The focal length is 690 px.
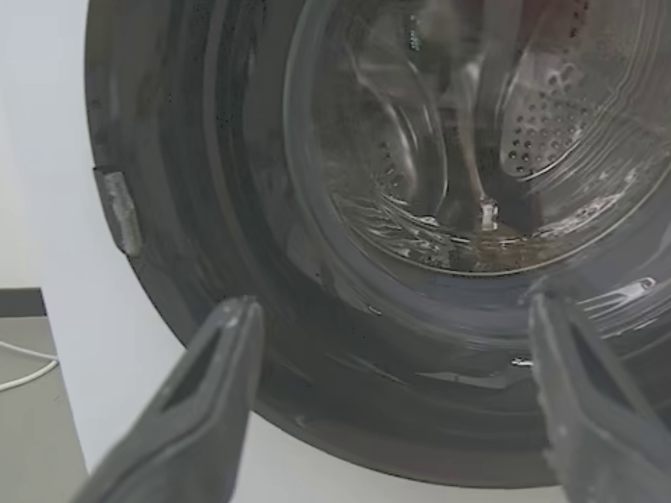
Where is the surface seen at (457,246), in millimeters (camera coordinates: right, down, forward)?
(89, -4, 493)

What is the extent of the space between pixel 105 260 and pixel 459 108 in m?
0.246

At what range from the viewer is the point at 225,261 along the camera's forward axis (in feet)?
1.374

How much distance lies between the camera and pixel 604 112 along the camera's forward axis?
0.453m

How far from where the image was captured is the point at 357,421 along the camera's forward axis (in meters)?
0.470

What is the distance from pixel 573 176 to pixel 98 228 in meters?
0.317

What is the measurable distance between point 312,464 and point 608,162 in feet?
1.032

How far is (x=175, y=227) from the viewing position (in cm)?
40.3

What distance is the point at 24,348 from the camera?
43.76 inches

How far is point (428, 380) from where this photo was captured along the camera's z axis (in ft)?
1.551

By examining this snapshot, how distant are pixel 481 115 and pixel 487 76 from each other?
1.07 inches

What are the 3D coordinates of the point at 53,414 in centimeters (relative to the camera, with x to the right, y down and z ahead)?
(-37.9, 22.1, 96.6)

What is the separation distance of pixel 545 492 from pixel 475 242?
22.3 cm

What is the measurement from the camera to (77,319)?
465mm

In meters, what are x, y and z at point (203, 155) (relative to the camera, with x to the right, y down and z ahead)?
(-0.071, -0.053, 0.389)

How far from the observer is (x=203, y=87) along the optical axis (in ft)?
1.228

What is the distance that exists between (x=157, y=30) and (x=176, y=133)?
0.054 m

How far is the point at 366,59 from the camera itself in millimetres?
425
